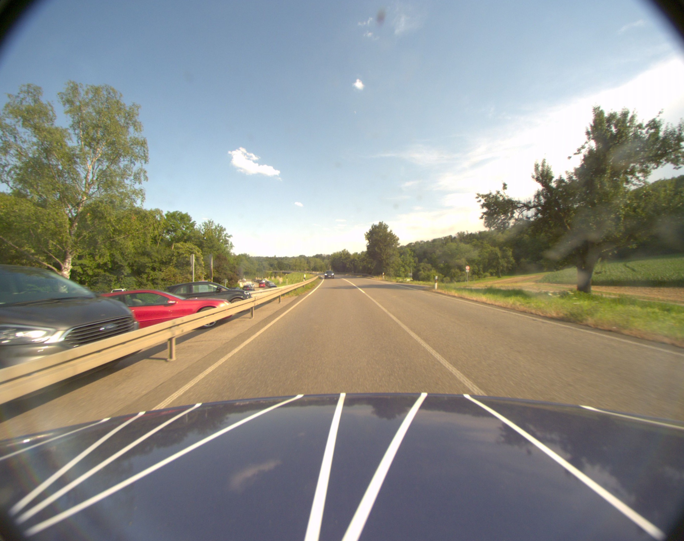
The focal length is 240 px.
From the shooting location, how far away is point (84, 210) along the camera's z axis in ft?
45.2

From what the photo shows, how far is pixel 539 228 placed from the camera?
19.5 m

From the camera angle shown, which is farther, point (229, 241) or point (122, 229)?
point (229, 241)

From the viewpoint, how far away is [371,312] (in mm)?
9263

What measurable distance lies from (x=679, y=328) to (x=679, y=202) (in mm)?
9200

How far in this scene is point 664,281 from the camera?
40.4 meters

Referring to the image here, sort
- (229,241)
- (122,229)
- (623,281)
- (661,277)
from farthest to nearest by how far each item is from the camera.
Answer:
(229,241) → (623,281) → (661,277) → (122,229)

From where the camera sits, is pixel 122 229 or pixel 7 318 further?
pixel 122 229

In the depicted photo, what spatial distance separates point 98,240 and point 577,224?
31.0m

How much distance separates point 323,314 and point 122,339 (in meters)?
6.03

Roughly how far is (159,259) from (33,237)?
33.0 metres

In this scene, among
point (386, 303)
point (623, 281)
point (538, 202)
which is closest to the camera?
point (386, 303)

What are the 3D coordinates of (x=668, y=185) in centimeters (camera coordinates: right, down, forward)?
(1701, -461, 1259)

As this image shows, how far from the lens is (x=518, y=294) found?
16773mm

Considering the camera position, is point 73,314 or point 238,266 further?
point 238,266

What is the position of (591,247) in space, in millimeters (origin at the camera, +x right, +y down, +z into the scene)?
(15624, -1637, 15118)

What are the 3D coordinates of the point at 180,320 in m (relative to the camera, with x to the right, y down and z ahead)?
(-4.63, 1.33, 6.83)

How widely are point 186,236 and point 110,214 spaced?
55.8 metres

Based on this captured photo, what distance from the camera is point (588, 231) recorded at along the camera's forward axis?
48.1 feet

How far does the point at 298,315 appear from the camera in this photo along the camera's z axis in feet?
30.5

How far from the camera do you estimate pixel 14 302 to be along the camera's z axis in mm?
4016

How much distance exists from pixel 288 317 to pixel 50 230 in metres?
17.4

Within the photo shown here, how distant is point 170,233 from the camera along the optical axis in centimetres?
6021
